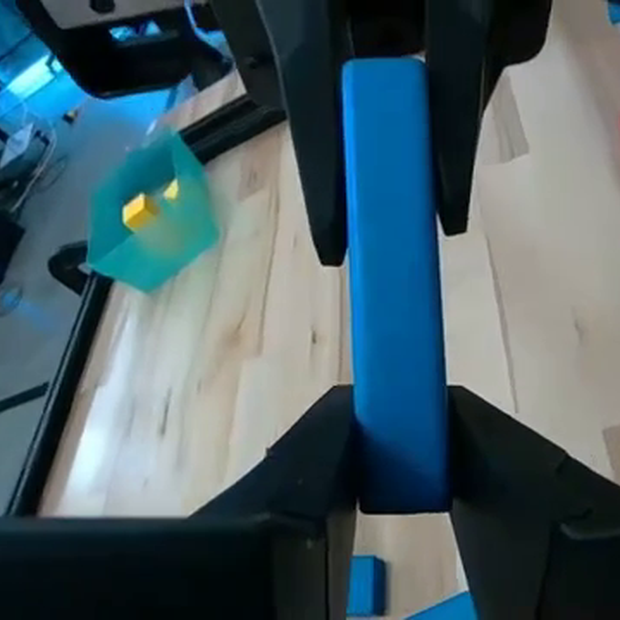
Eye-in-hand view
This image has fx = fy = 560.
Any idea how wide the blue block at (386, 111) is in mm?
14 mm.
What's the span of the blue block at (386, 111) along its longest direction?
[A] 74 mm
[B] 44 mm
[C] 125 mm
A
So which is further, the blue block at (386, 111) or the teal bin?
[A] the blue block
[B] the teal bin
B
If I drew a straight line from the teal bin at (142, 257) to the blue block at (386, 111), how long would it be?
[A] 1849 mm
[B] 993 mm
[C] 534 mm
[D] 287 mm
C
